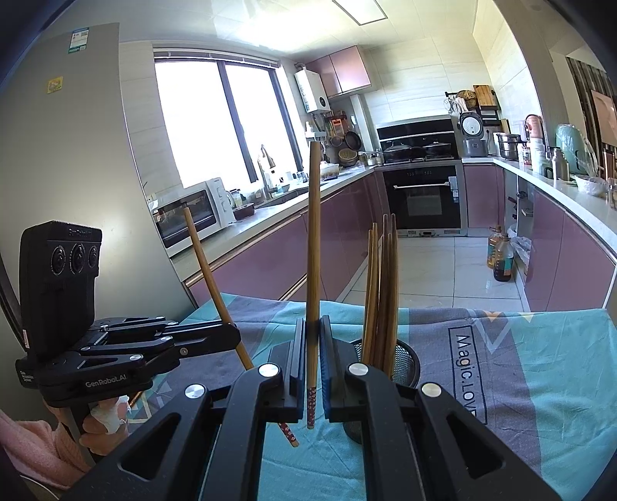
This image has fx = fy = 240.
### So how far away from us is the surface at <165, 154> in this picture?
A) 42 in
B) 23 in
A

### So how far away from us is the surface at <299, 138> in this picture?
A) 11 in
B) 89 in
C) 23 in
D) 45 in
B

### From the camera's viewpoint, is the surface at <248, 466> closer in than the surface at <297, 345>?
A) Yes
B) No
A

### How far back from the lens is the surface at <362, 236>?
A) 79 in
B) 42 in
A

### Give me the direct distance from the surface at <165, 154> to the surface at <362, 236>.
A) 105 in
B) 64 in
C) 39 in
B

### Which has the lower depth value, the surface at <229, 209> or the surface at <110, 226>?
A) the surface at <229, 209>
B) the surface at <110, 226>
B

